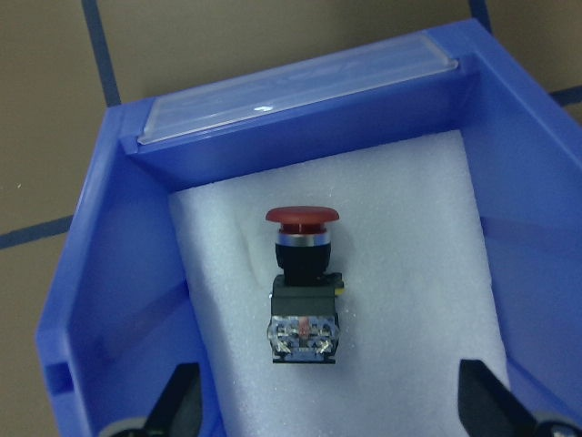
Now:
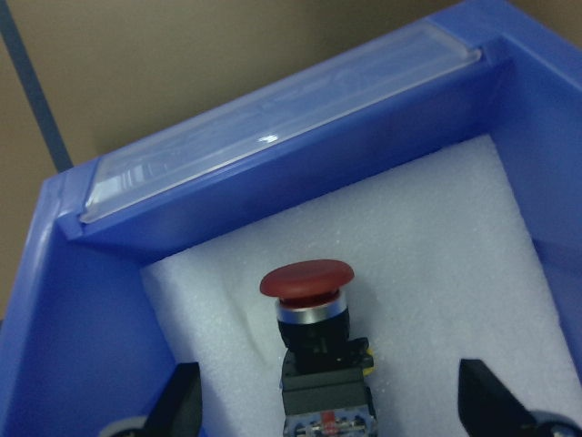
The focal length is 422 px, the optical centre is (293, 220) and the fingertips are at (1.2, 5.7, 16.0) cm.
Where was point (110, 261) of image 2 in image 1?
[149, 180]
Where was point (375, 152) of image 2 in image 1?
[369, 129]
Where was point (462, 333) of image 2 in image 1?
[415, 282]
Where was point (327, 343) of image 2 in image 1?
[311, 265]
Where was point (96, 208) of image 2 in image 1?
[151, 133]
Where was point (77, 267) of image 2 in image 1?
[129, 176]
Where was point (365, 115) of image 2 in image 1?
[365, 96]
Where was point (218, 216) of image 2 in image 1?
[240, 159]
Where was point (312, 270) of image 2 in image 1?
[307, 209]
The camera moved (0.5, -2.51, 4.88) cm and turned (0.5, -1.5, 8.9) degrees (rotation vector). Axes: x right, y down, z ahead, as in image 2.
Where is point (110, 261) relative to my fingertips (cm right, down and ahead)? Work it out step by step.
Match in image 1: (149, 180)
Lens distortion: small
With the camera's turn undone = (149, 180) rotated by (-0.5, 1.5, -8.9) degrees = (157, 206)
Shift in y = 206 − 261 = -55 px
Pixels from centre = 206 − 220 = -14 px
Depth = (focal length × move down − pixels from centre × move ahead) / shift = (422 × (-2.51) − (-14) × 4.88) / (-55) = (-1059.22 − (-68.32)) / (-55) = -990.9 / (-55) = 18.0 cm
Right of the camera = (x − centre x) × depth / focal length = (110 − 293) × 18.0 / 422 = -7.8 cm
Down from the camera = (y − centre y) × depth / focal length = (261 − 220) × 18.0 / 422 = 1.7 cm
From the fingertips = (right, down, depth) − fingertips = (-7.8, 1.7, 18.0) − (1.2, 5.7, 16.0) = (-9.0, -4.0, 2.0) cm
Between the fingers? no
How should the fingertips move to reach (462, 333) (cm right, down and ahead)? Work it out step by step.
Match in image 1: (415, 282)
Lens distortion: small
With the camera's turn undone = (415, 282) rotated by (-0.5, 1.5, -8.9) degrees = (436, 266)
Shift in y = 266 − 333 = -67 px
Pixels from centre = 266 − 220 = 46 px
Depth = (focal length × move down − pixels from centre × move ahead) / shift = (422 × (-2.51) − 46 × 4.88) / (-67) = (-1059.22 − 224.48) / (-67) = -1283.7 / (-67) = 19.2 cm
Right of the camera = (x − centre x) × depth / focal length = (462 − 293) × 19.2 / 422 = 7.7 cm
Down from the camera = (y − centre y) × depth / focal length = (333 − 220) × 19.2 / 422 = 5.1 cm
From the fingertips = (right, down, depth) − fingertips = (7.7, 5.1, 19.2) − (1.2, 5.7, 16.0) = (6.5, -0.6, 3.2) cm
Between the fingers? no
